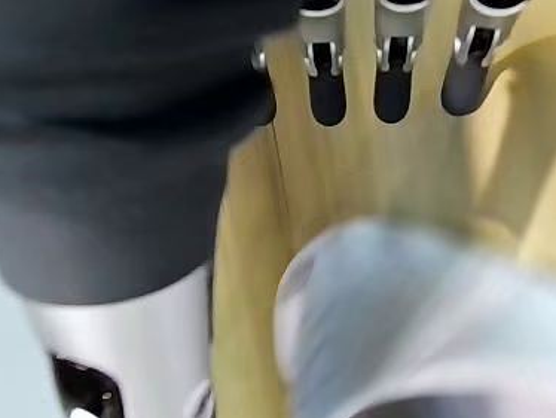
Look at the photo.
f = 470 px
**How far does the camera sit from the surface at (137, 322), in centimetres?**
6.4 centimeters

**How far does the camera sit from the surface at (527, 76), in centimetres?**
13.4 centimeters

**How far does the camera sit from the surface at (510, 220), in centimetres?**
14.3 centimeters

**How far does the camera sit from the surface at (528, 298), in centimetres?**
14.6 centimeters

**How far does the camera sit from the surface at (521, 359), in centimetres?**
13.8 centimeters

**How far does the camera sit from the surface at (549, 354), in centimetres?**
13.7 centimeters

